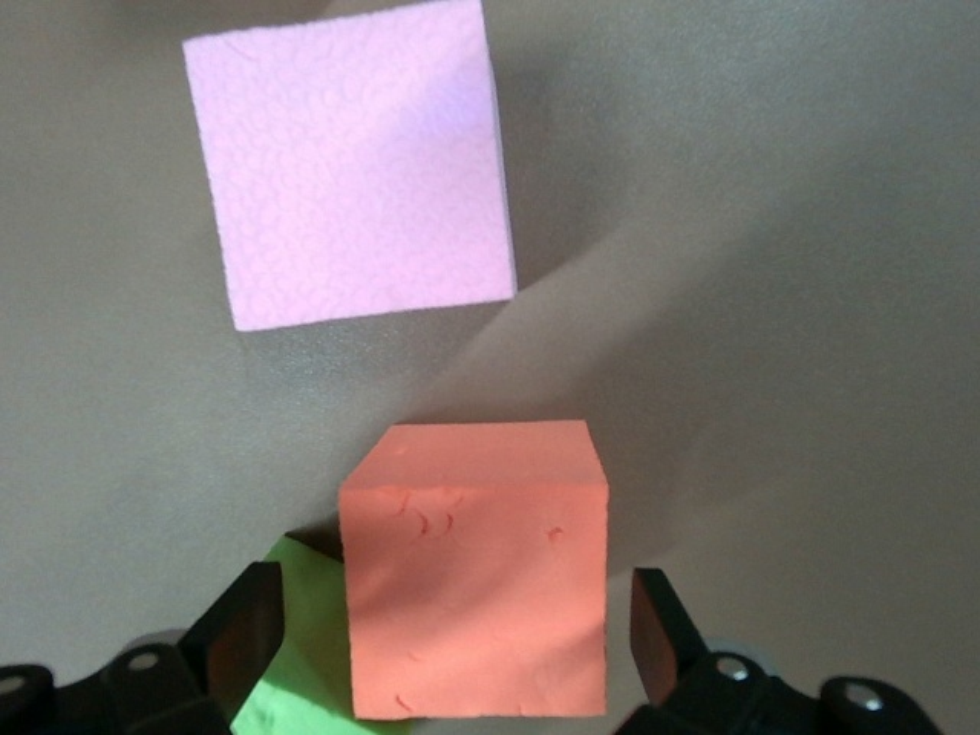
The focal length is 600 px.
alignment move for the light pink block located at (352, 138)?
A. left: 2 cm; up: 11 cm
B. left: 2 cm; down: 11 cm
A
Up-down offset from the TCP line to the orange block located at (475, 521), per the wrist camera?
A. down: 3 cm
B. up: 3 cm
B
